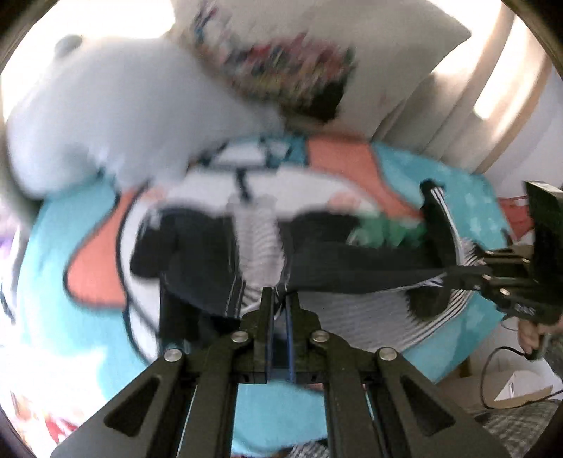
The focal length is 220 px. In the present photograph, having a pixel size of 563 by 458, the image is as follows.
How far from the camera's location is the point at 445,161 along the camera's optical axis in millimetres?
440

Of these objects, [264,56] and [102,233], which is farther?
[102,233]

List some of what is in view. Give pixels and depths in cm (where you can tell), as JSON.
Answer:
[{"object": "white plush toy", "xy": [116, 116], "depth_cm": 15.5}, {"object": "pants", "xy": [352, 264]}, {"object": "cardboard box", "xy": [521, 388]}, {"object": "floral cushion", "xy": [292, 67], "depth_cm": 18.5}, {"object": "turquoise blanket", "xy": [88, 335]}]

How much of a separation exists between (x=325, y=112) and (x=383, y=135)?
199mm

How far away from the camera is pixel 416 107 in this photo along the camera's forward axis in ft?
1.006

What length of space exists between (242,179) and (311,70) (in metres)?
0.160

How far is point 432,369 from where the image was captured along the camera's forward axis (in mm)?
177

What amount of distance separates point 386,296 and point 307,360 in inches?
7.20

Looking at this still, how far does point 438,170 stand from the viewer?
0.393 metres

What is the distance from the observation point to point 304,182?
0.918 feet

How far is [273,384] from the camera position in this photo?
0.159 meters

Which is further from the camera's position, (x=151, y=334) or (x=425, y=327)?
(x=425, y=327)

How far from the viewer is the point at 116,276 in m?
0.176

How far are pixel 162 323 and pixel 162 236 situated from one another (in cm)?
9.0

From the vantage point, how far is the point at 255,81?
207mm

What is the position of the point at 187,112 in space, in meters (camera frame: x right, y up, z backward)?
(-0.108, 0.144, -0.205)

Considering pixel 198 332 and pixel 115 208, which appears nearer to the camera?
pixel 198 332

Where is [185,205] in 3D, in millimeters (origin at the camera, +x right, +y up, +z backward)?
(-111, 37, -235)
